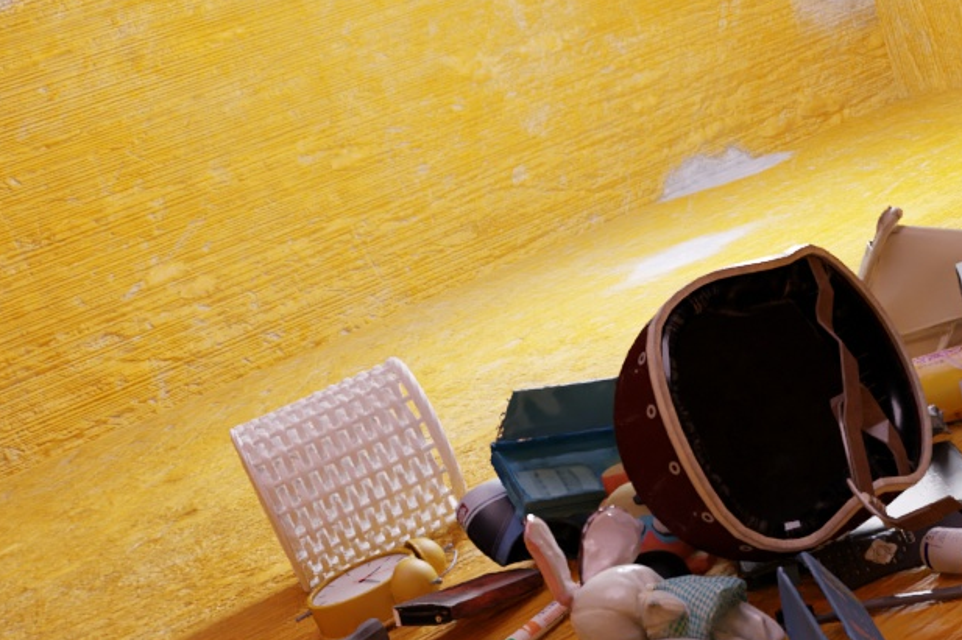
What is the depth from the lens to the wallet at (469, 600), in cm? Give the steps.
Edges: (398, 623), (541, 575)
Actual size across the view ≈ 13.1 cm
Size in the image = √((541 − 398)² + (623 − 575)²) = 151 px
Focal length ≈ 1430 px
Distance = focal length × actual size / size in the image = 1430 × 13.1 / 151 = 124.1 cm
